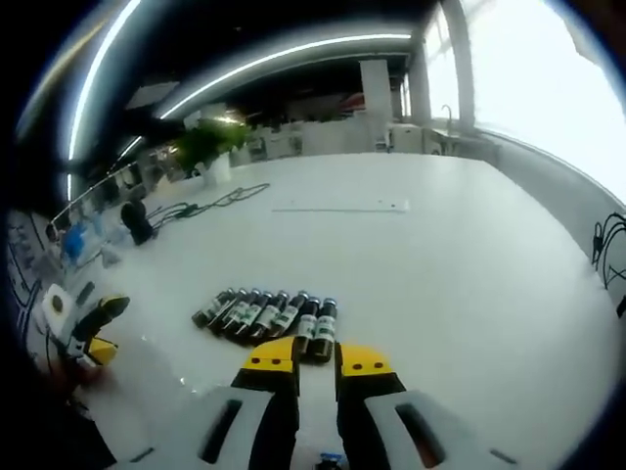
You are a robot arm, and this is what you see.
the depth at the point at 482,187?

17.4 in

Compute the norm of the vector from the medicine bottles seen at 267,315 to the bench seen at 459,263.

9.8 in

depth of the bench seen at 459,263

9.3 in

Any idea how far the point at 482,187 is from the point at 249,367?

25.2 in

Please verify whether the lens is less than 5 in from the medicine bottles seen at 267,315. (Y/N)

N

Along the viewing direction, how far away is the point at 400,354?

6.2 in

Of the point at 228,379 and the point at 256,172, is the latter farther from the camera? (Y/N)

Y

